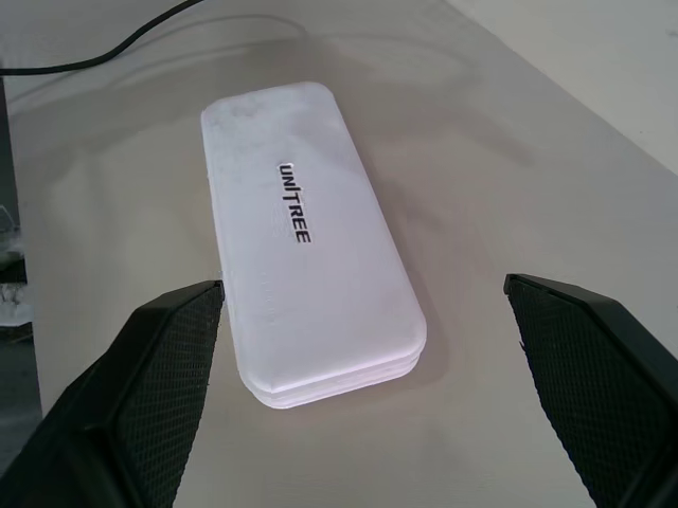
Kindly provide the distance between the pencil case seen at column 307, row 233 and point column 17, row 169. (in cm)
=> 23.6 cm.
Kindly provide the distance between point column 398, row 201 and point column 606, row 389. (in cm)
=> 20.0 cm.
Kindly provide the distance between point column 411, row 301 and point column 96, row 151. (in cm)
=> 25.3 cm.
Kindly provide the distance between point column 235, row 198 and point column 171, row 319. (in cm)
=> 15.8 cm.
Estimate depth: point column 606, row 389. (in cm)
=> 6.6 cm.
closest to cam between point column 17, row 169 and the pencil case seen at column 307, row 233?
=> The pencil case seen at column 307, row 233.
